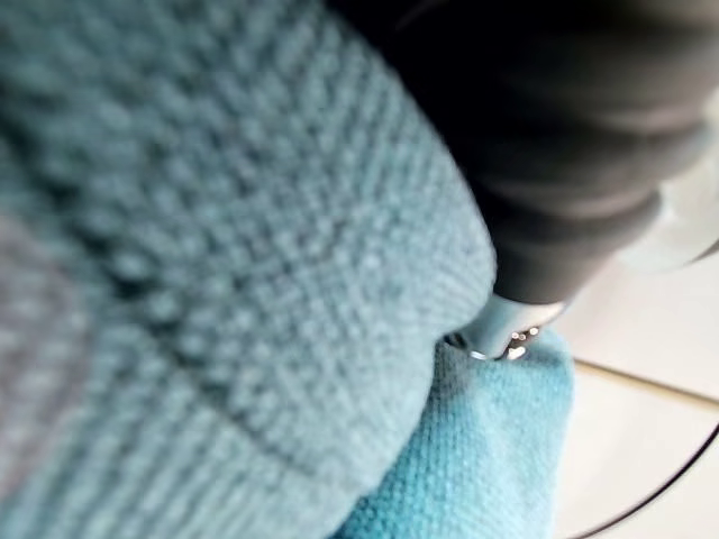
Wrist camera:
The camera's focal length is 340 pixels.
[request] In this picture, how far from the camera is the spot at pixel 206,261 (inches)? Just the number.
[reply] 1.8
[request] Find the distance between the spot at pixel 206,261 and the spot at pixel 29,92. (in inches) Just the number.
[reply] 1.0
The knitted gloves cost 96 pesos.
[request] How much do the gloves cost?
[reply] The gloves cost 96 pesos.
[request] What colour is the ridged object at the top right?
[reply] The ridged object is black.
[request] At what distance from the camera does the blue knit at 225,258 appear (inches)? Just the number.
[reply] 1.9
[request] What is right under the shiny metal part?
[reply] Bright blue knitted fabric.
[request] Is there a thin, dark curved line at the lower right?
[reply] Yes, there is.
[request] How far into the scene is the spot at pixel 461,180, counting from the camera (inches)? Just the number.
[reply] 2.5
